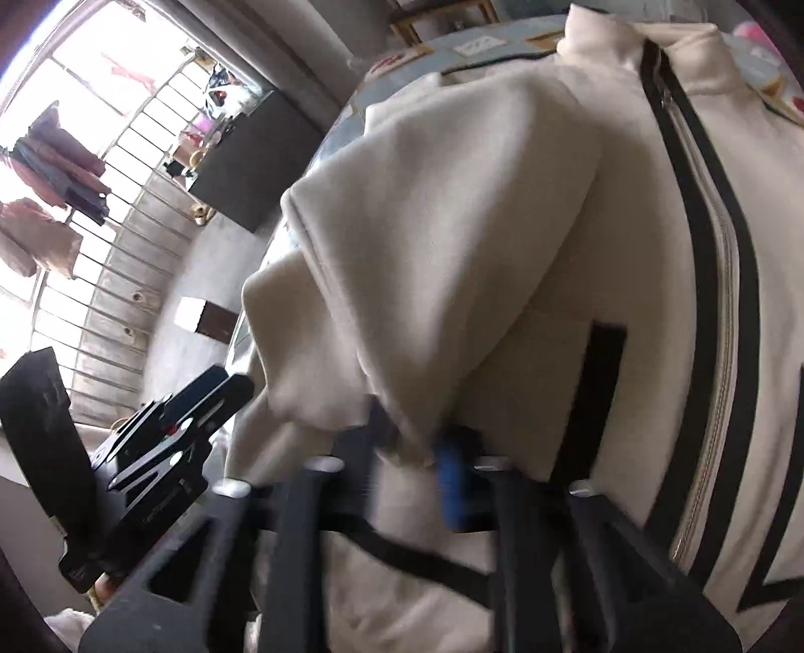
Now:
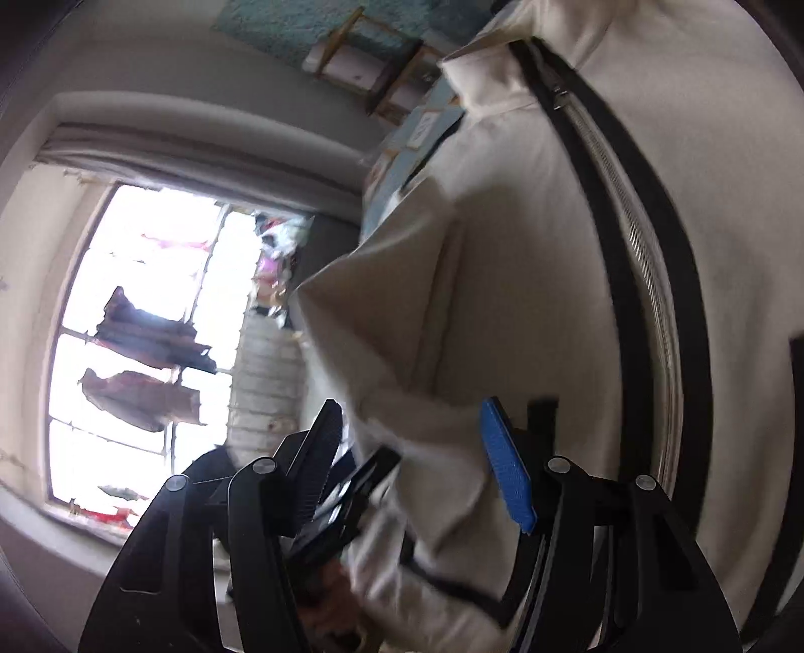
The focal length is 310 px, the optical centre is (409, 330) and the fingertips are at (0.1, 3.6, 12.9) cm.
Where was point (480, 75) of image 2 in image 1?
[604, 37]
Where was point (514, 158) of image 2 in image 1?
[602, 110]
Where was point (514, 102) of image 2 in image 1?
[620, 74]
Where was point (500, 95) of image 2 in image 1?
[609, 62]
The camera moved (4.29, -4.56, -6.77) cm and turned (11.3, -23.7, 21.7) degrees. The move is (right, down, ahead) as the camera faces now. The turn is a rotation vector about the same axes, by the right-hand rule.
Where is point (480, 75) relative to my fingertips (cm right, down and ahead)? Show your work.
In image 1: (604, 37)
Lens distortion: too large to triangulate
Depth by eye ≈ 16.7 cm
Right of the camera ≈ 5.3 cm
Down from the camera ≈ -18.9 cm
Offset = (right, down, depth) - fingertips = (5.3, -18.9, 16.7) - (0.1, 3.6, 12.9) = (5.2, -22.5, 3.8) cm
Is that point where the fingertips would close? no
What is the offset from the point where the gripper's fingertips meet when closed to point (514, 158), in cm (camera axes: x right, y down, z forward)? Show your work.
In image 1: (602, 110)
Lens distortion: too large to triangulate
Depth by eye ≈ 18.0 cm
Right of the camera ≈ 7.2 cm
Down from the camera ≈ -11.8 cm
Offset = (right, down, depth) - fingertips = (7.2, -11.8, 18.0) - (0.1, 3.6, 12.9) = (7.1, -15.4, 5.1) cm
Is that point where the fingertips would close? no
